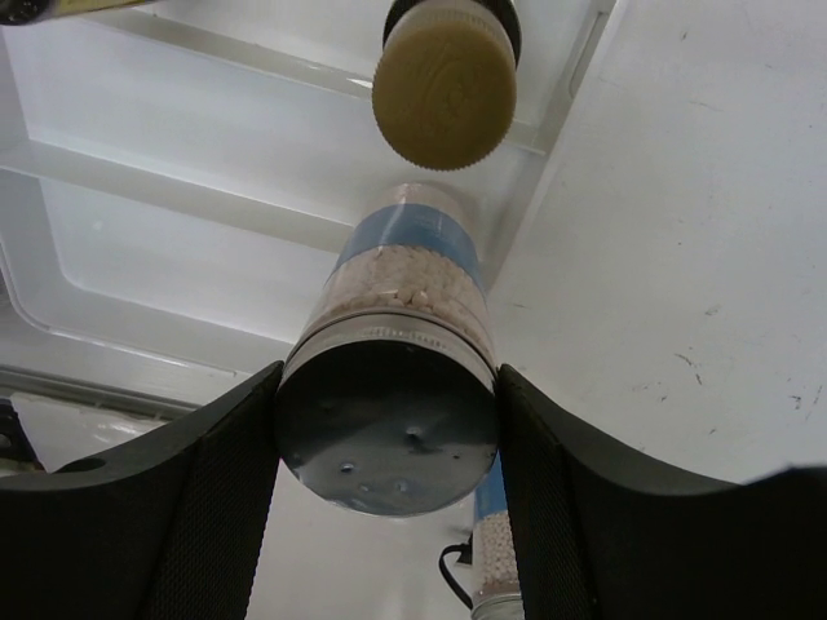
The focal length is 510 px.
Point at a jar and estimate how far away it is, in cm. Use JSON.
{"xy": [385, 412], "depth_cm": 11.7}
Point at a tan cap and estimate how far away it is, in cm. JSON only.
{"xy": [446, 80], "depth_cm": 9.3}
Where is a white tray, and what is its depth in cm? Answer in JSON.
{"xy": [197, 155], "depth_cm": 26.8}
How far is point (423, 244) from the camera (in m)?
0.16
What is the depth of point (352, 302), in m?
0.13
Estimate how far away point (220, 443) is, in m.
0.10
